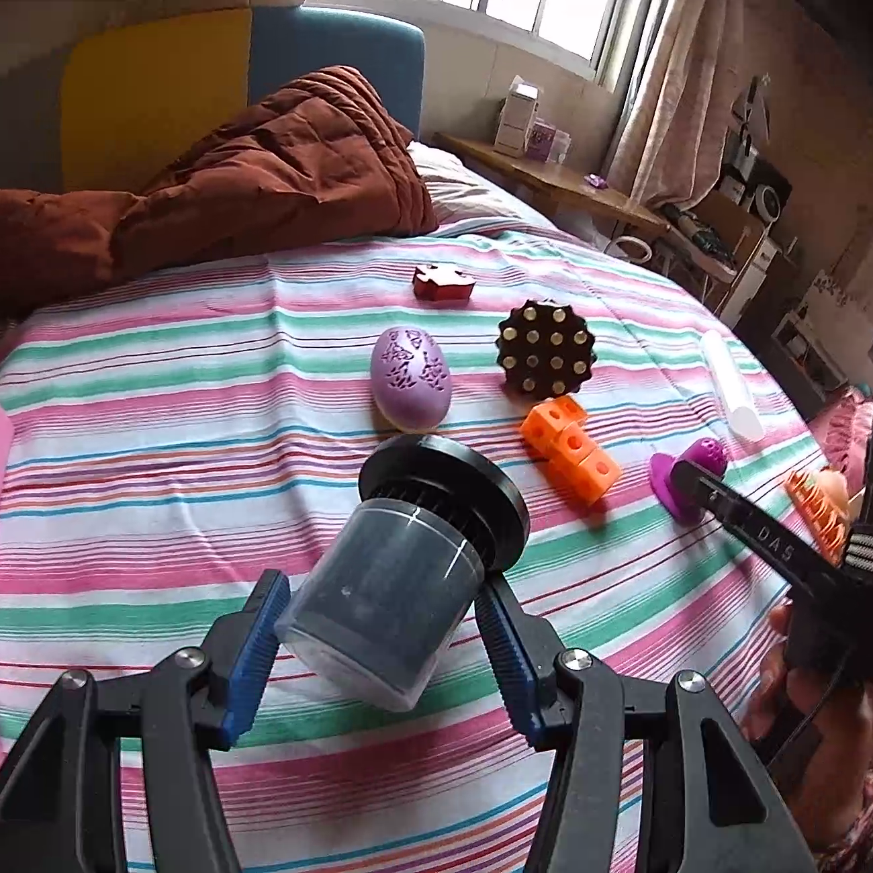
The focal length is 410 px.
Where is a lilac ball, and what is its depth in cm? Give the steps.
Pixel: (408, 368)
Edges: (371, 379), (450, 379)
Size in pixels = 450 - 371 = 79 px
Actual size ~ 4.1 cm
Distance = focal length * actual size / size in pixels = 410 * 4.1 / 79 = 21.3 cm
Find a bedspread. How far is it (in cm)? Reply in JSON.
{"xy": [195, 422], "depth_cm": 19.2}
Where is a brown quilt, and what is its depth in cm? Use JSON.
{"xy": [315, 165], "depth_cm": 31.5}
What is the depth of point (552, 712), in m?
0.064
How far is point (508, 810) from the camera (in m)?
0.105
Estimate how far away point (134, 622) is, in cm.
12.8
